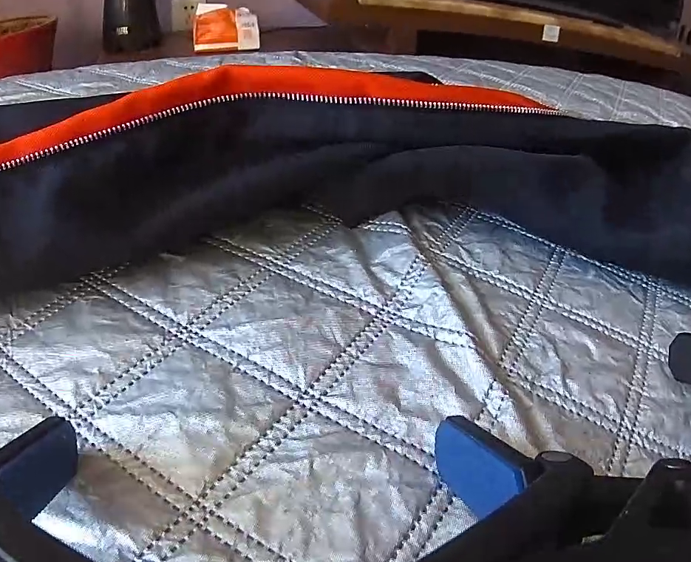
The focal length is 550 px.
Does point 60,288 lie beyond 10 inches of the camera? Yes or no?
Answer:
No
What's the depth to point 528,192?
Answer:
8.3 inches
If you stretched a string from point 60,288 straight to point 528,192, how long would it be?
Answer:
7.1 inches
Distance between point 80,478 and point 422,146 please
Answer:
6.7 inches
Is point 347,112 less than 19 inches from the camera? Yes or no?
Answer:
Yes
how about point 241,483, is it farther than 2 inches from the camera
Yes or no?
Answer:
Yes
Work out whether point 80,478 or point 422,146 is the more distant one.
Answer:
Point 422,146
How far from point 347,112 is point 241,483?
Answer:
5.7 inches
